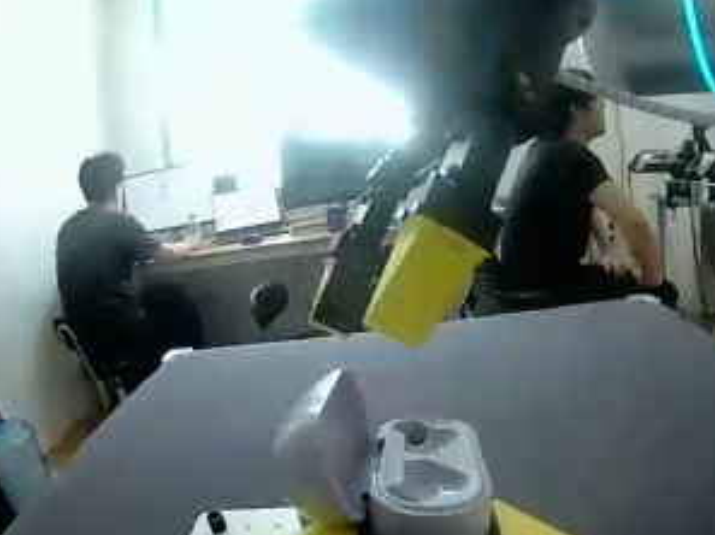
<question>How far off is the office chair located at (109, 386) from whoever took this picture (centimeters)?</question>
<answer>Seen from the camera, the office chair located at (109, 386) lies at a depth of 188 cm.</answer>
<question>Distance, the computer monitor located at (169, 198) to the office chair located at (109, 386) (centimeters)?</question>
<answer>Straight-line distance, the computer monitor located at (169, 198) to the office chair located at (109, 386): 106 cm.</answer>
